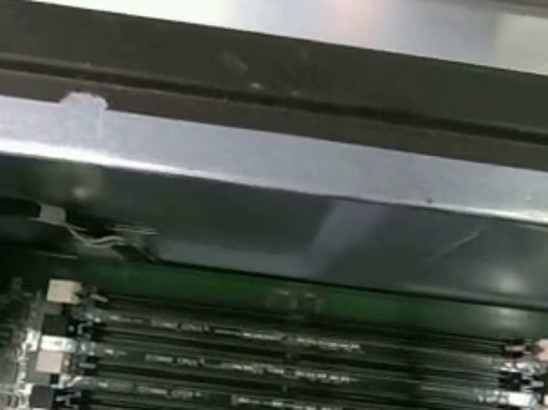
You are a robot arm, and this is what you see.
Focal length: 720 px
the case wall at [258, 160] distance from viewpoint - 8 cm.
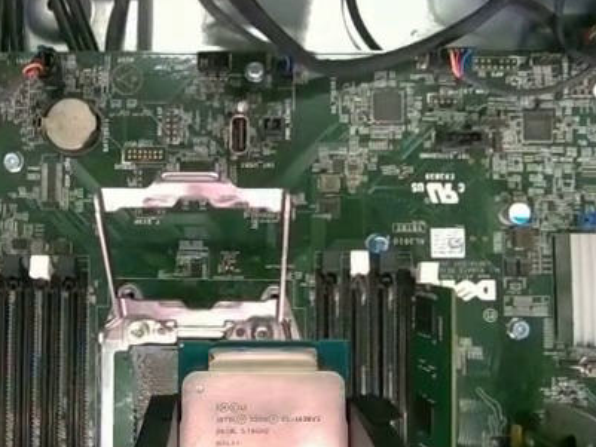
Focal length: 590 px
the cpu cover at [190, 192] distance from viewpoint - 23 cm.
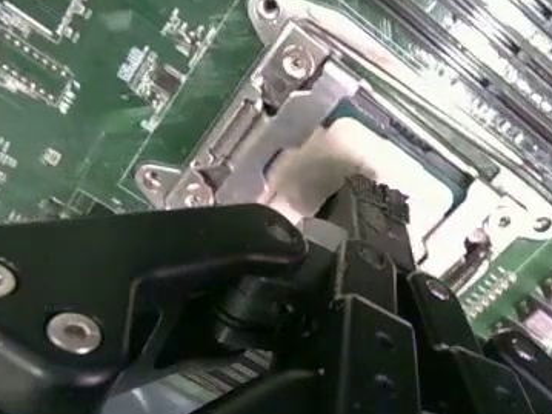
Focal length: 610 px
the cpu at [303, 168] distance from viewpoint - 16 cm.
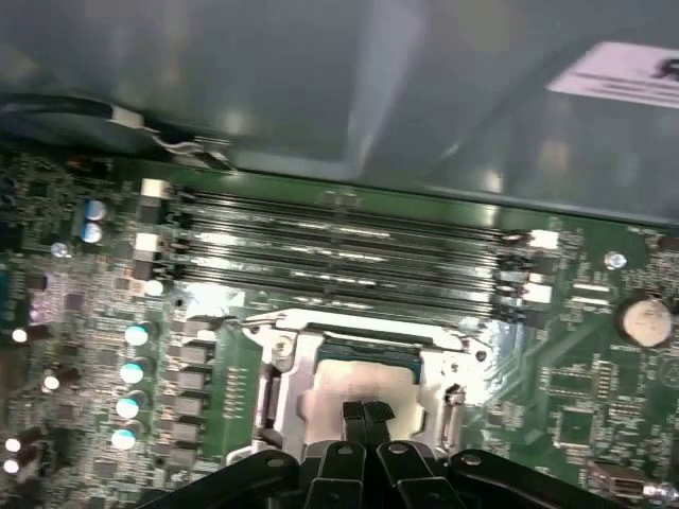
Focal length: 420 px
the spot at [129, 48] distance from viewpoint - 9 cm.
